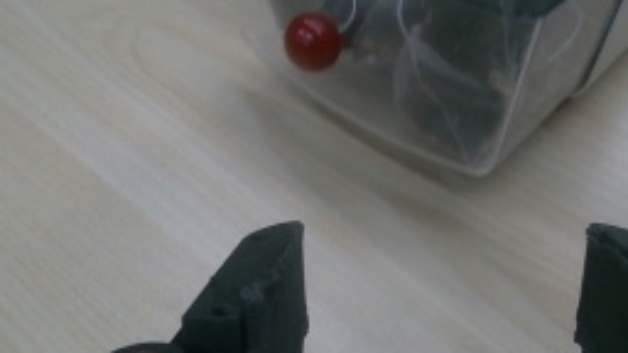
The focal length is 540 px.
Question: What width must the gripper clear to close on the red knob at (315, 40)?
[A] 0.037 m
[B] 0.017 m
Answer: [B]

